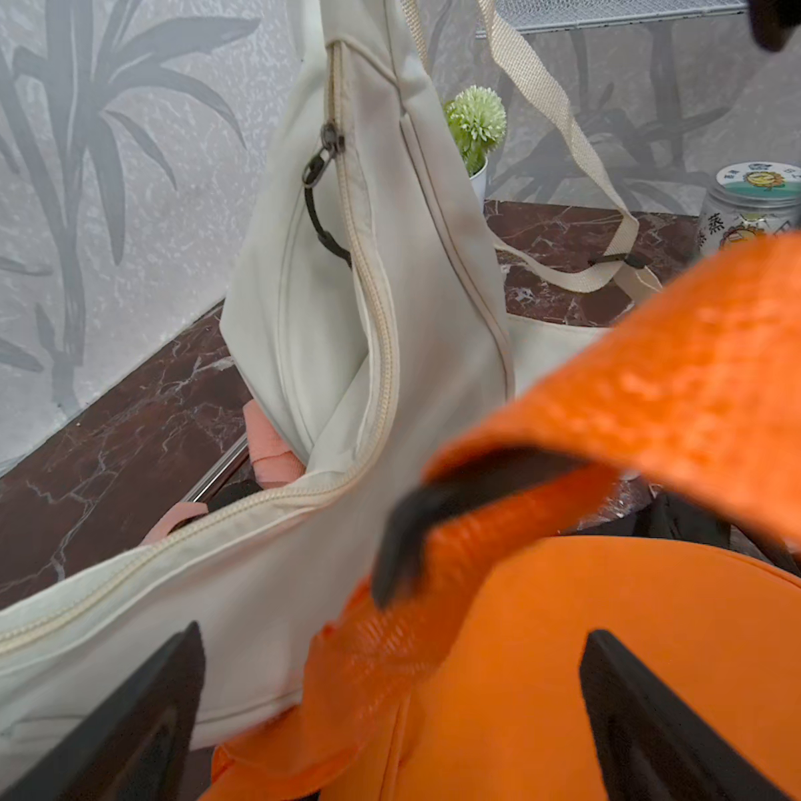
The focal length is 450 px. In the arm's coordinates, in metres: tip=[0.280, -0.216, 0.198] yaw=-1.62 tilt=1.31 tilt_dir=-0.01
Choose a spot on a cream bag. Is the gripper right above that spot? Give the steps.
Cream bag: pixel (343, 332)
Where the gripper would land: below the image
Error right in the image ≈ -0.022 m
Error up in the image ≈ 0.125 m
Image right, in the arm's axes = (cos(yaw), sin(yaw)) = (cos(-1.62), sin(-1.62)) = (-0.049, -0.999)
Image up, in the arm's axes = (-sin(yaw), cos(yaw)) = (0.999, -0.049)
Move = error right * image right + error up * image up = -0.022 * (-0.049, -0.999) + 0.125 * (0.999, -0.049) = (0.126, 0.016) m
Target = tip + move = (0.280, -0.216) + (0.126, 0.016) = (0.406, -0.200) m
Length of the move = sqrt(0.126^2 + 0.016^2) = 0.127 m
Lined up (within 0.02 m)? 0.127 >= 0.02, so no
